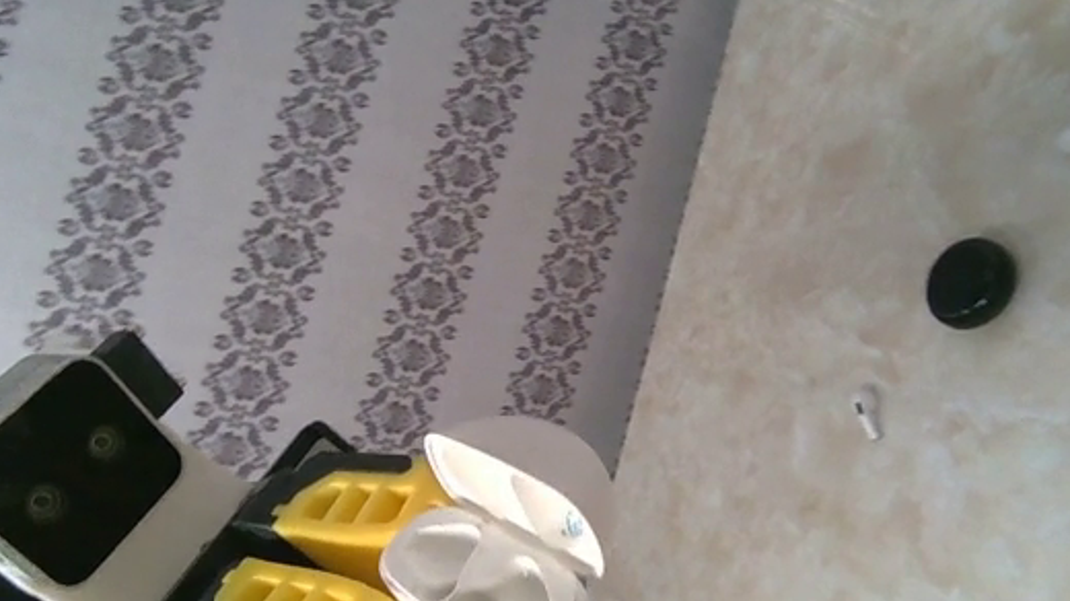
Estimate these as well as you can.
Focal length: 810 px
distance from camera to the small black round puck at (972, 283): 41.8 cm
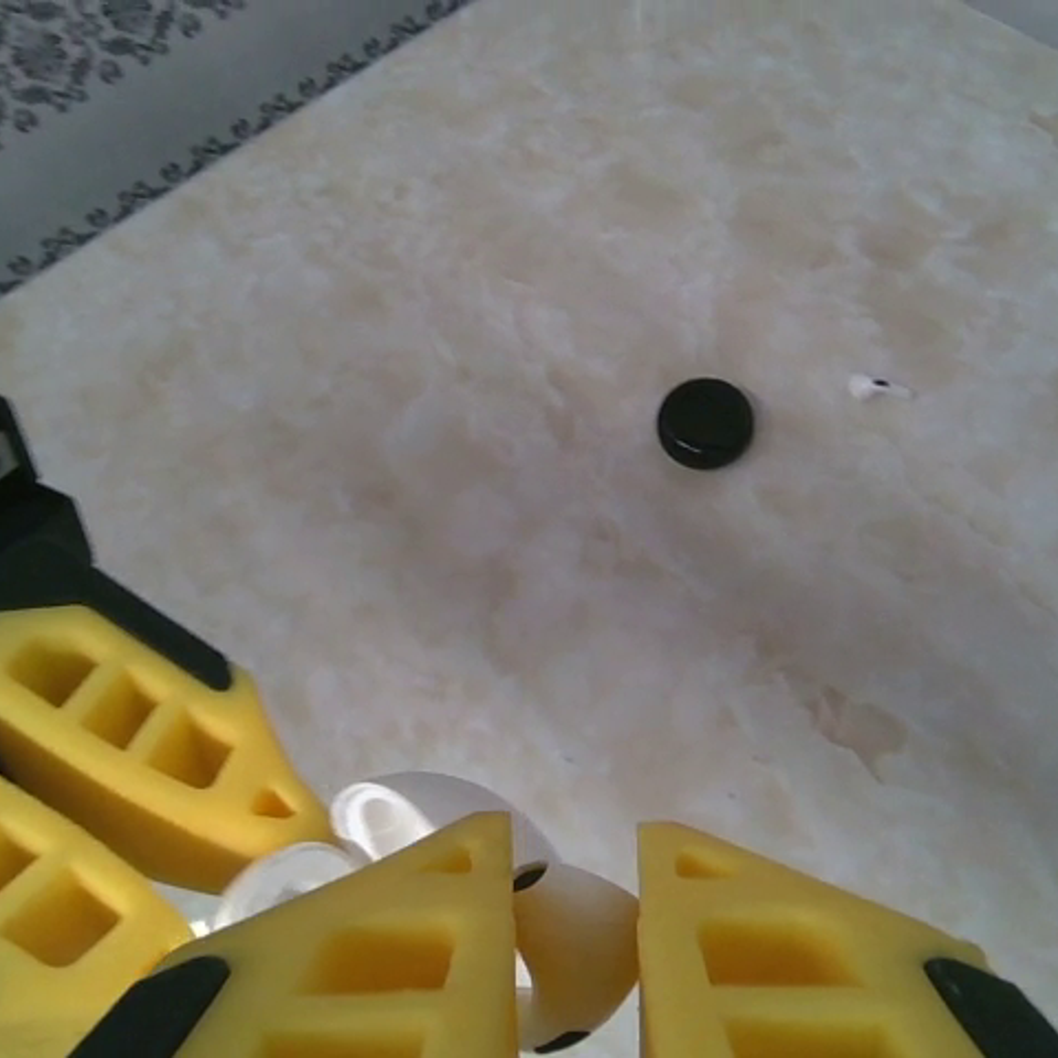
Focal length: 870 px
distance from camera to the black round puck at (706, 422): 42.8 cm
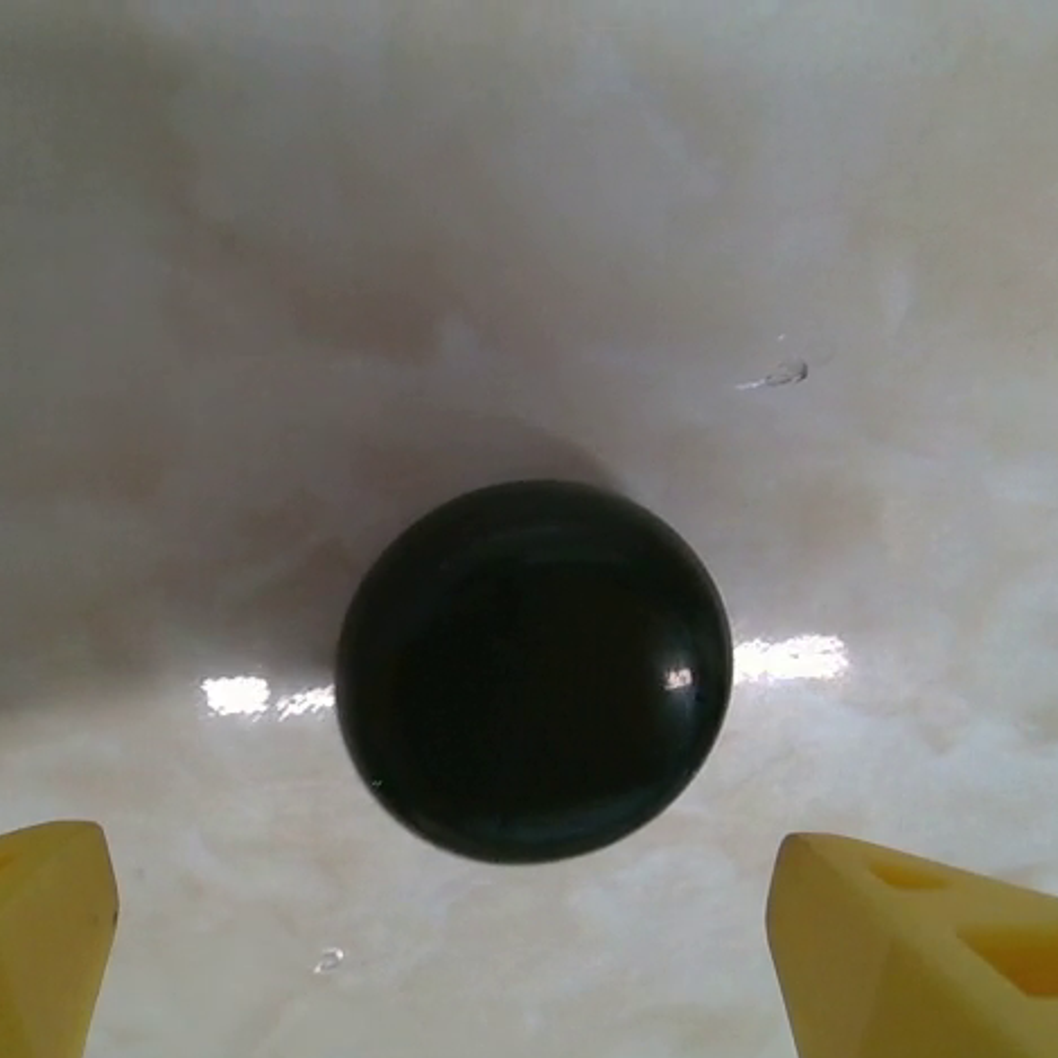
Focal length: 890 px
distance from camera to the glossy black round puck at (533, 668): 10.3 cm
